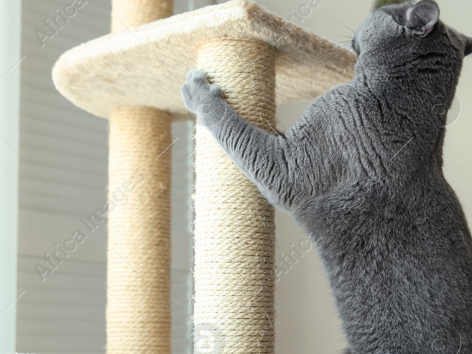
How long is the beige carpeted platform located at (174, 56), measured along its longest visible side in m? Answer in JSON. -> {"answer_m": 0.326}
